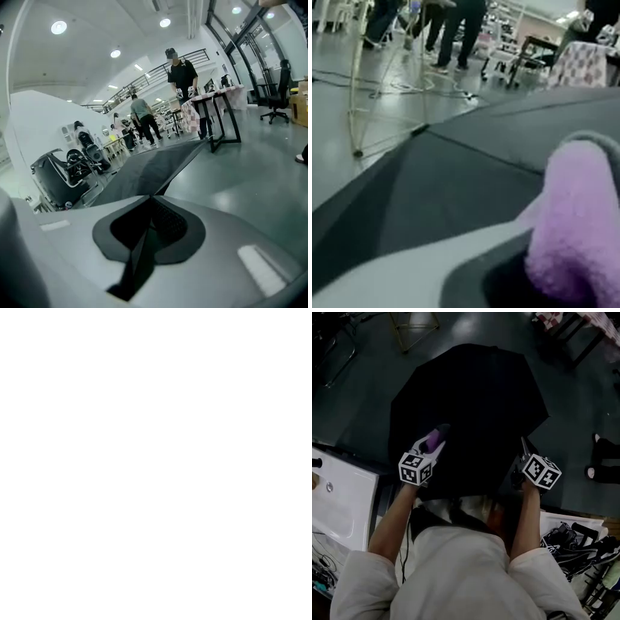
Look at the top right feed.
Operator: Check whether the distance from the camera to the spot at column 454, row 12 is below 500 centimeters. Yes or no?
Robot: Yes.
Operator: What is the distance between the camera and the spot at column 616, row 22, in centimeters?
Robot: 135.5 centimeters.
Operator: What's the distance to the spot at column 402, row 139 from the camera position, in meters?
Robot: 1.202 meters.
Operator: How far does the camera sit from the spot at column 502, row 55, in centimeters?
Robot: 257.2 centimeters.
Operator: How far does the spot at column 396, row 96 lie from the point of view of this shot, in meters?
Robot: 1.671 meters.
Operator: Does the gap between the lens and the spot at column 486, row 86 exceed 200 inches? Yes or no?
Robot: No.
